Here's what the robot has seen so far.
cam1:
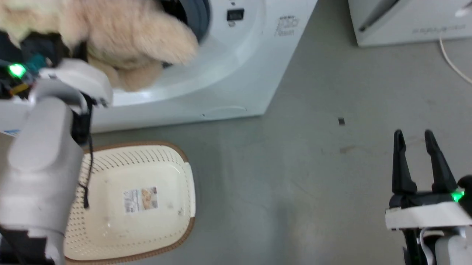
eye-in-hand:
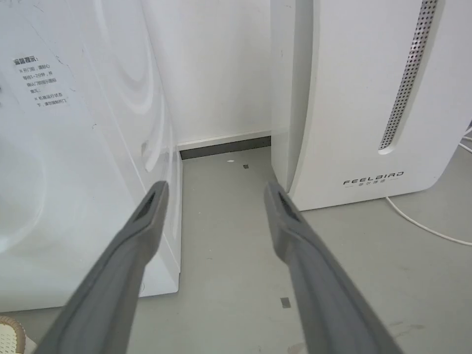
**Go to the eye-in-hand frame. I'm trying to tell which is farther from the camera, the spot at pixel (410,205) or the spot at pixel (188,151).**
spot at pixel (188,151)

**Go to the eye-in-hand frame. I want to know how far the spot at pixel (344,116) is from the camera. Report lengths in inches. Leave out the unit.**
18.5

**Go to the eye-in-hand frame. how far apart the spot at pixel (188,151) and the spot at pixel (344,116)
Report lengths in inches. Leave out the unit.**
22.6

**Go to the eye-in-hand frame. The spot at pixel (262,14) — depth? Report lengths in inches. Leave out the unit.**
25.2

